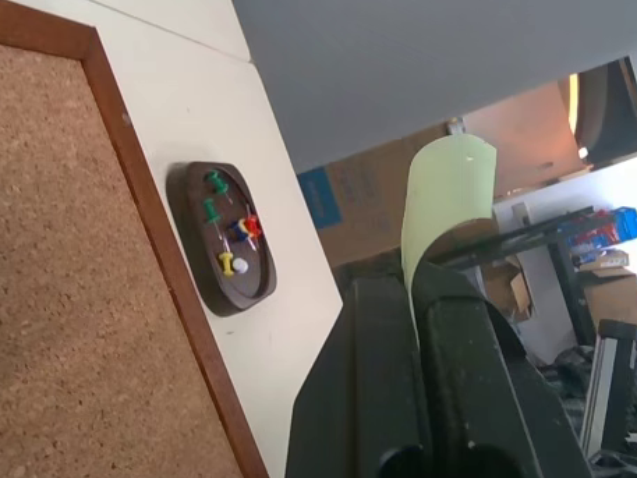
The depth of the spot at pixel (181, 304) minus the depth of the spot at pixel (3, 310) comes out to 0.089 m.
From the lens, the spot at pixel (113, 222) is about 0.233 m away.
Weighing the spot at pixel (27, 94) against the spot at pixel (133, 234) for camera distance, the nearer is the spot at pixel (27, 94).
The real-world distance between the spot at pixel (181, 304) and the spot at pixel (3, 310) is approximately 0.095 m.
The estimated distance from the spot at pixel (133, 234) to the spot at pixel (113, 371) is 0.063 m.
